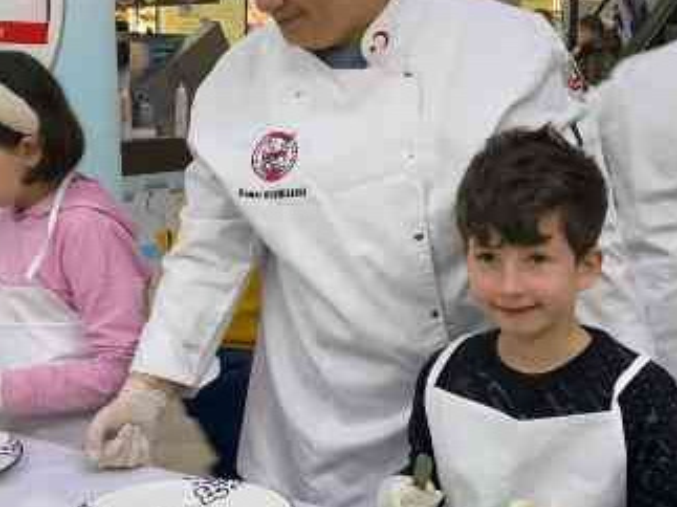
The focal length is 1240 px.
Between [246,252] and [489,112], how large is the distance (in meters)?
0.40

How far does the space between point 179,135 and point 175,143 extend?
5cm

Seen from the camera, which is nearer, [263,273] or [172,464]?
[263,273]

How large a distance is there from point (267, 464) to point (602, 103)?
0.93m

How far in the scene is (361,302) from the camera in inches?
63.8

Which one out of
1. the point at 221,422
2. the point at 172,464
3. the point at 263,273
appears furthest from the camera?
the point at 172,464

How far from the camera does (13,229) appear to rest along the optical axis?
1836 mm

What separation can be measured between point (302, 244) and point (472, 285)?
267 millimetres

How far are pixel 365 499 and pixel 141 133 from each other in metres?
2.37

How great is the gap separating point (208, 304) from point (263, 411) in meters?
0.19

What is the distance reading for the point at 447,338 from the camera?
1.63 metres

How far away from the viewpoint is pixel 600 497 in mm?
1370

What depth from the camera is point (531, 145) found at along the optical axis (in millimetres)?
1449

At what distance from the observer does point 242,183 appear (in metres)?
1.65

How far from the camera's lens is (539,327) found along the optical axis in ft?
4.63

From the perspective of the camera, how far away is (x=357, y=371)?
5.44 feet

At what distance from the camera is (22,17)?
2.97 meters

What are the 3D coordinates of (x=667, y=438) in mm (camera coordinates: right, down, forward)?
(352, 200, 1372)

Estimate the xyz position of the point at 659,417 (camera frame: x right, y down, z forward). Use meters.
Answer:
(0.35, 0.18, 1.38)

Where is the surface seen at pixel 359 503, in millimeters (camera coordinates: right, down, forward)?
(28, 343, 1708)

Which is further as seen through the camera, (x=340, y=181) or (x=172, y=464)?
(x=172, y=464)

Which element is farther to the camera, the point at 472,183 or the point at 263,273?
the point at 263,273

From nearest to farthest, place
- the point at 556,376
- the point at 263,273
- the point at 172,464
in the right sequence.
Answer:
the point at 556,376 < the point at 263,273 < the point at 172,464
